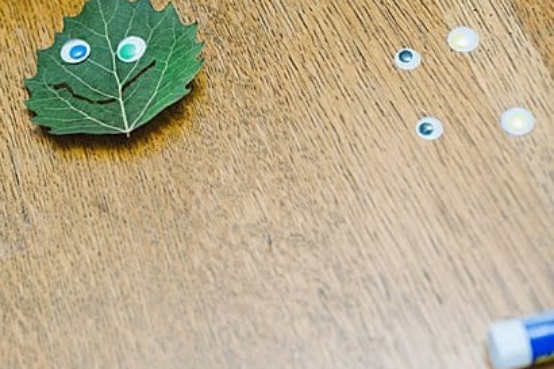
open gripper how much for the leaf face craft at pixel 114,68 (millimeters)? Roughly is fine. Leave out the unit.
85
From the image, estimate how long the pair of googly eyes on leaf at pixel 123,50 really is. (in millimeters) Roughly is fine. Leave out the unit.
40
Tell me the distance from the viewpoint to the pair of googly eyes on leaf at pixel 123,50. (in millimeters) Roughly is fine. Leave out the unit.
739
